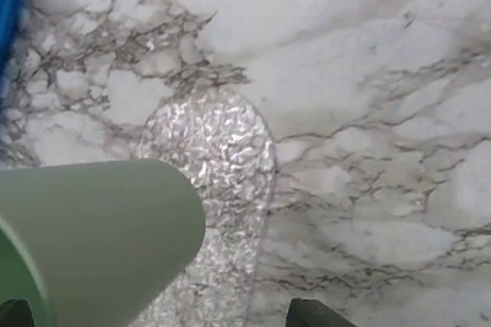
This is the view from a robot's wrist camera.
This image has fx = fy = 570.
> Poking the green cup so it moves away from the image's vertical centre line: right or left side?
right
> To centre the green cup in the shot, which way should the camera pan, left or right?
left
